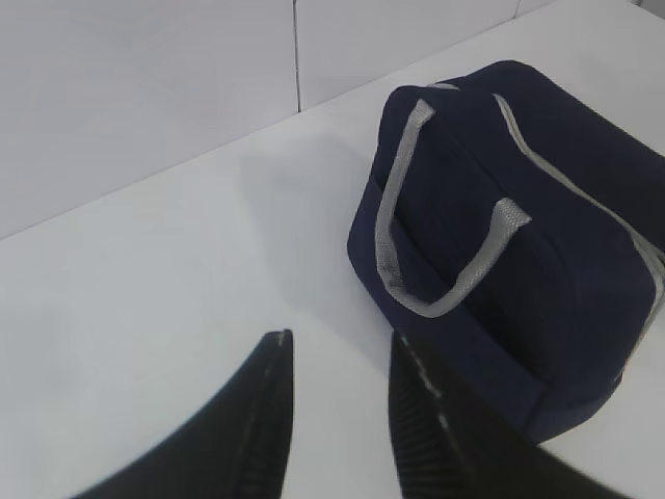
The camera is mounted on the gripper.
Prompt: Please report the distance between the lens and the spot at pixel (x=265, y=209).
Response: 56.9 centimetres

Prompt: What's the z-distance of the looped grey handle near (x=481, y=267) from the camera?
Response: 31.1 centimetres

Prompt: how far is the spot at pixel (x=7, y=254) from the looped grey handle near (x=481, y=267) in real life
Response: 46.4 centimetres

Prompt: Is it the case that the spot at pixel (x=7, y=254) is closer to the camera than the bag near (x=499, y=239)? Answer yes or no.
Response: No

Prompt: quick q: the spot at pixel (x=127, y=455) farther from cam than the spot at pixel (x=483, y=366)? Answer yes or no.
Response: Yes

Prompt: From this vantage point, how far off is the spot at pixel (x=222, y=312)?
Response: 48.7 centimetres

